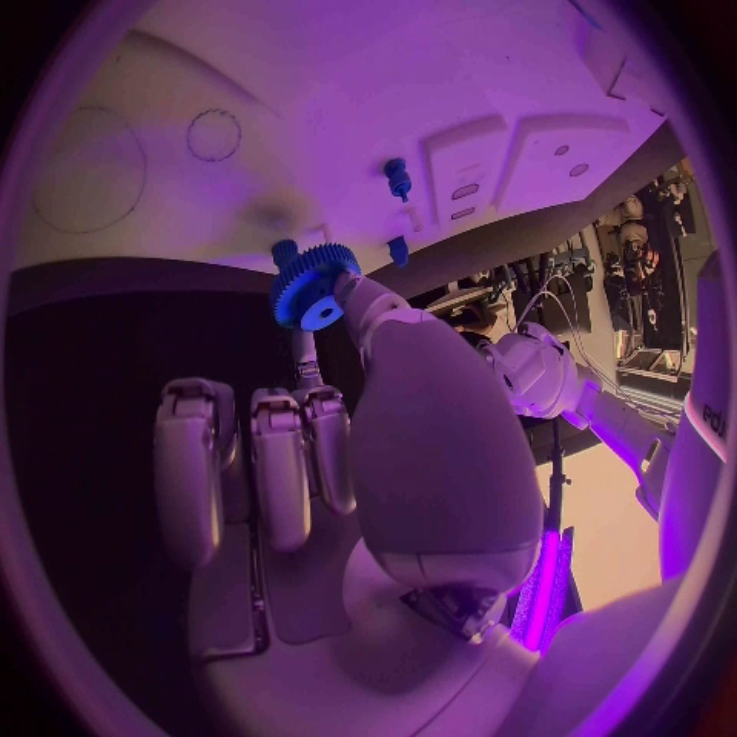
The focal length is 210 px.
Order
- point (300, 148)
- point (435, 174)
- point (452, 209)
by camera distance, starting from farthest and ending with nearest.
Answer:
point (452, 209) > point (435, 174) > point (300, 148)

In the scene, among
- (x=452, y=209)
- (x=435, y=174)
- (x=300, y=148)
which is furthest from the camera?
(x=452, y=209)

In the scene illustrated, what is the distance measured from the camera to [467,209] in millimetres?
166

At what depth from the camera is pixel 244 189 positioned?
0.293 ft

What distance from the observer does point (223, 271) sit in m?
0.151

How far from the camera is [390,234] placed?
0.665ft

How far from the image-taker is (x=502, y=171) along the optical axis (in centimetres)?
11.4

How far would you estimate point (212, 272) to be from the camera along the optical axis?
0.470 ft

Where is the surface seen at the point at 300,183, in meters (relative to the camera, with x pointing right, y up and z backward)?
(-0.038, 0.090, -0.104)

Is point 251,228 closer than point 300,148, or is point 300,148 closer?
point 300,148

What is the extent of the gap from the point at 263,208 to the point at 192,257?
6.7 cm

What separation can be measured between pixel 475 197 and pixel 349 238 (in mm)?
123

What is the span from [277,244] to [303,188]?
0.058 metres

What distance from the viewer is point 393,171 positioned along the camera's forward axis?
0.358 ft

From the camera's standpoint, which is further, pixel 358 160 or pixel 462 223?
pixel 462 223

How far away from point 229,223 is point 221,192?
0.028m

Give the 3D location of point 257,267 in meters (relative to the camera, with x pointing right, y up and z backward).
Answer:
(-0.103, 0.078, -0.177)

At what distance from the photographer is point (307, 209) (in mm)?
130

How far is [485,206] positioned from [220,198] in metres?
0.227

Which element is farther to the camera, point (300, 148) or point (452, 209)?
point (452, 209)

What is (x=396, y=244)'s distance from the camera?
211mm

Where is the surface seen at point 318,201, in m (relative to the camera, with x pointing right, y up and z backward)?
(-0.031, 0.093, -0.126)

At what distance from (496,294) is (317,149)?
61.12 inches
